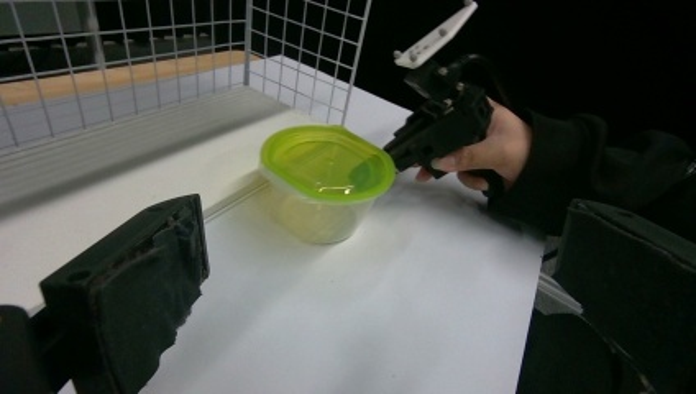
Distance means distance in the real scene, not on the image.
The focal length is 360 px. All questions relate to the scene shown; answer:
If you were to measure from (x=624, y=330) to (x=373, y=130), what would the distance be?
1.404 feet

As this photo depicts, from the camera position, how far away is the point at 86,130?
32.1cm

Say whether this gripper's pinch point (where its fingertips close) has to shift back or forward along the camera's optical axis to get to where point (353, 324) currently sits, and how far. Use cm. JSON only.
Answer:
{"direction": "forward", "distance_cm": 12.7}

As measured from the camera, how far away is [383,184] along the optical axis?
0.273 metres

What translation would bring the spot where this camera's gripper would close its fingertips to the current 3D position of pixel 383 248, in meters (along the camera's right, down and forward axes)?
(0.020, 0.036, 0.191)

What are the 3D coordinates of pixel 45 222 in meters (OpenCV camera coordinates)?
(-0.200, 0.017, 0.234)

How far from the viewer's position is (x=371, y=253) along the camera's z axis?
0.298m

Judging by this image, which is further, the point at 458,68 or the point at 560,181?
the point at 560,181

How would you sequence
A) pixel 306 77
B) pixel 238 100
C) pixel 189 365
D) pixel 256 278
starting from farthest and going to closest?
pixel 306 77, pixel 238 100, pixel 256 278, pixel 189 365

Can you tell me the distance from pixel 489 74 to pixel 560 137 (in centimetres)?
8.5

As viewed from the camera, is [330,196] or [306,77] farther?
[306,77]

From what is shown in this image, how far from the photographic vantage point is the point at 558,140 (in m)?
0.313

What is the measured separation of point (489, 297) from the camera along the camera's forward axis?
0.286 metres

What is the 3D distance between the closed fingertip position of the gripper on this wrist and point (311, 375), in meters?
0.138

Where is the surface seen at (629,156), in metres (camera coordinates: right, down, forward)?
(0.246, -0.036, 0.309)

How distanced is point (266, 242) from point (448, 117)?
18.2cm

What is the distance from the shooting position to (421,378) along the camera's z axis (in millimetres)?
220

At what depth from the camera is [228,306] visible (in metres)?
0.231

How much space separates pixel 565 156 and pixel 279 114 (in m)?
0.303

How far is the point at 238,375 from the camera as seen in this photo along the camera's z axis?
0.651 ft

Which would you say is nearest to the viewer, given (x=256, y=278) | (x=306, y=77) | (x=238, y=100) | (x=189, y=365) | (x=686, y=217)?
(x=189, y=365)

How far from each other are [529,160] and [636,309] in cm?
27.4

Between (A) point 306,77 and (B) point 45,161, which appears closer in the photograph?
(B) point 45,161

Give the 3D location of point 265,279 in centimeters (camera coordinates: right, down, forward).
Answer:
(-5.9, 5.9, 25.3)

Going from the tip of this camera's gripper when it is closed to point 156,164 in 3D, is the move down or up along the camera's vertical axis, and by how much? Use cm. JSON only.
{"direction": "up", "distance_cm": 3.5}

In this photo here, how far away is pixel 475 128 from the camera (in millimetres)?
301

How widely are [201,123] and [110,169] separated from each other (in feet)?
0.351
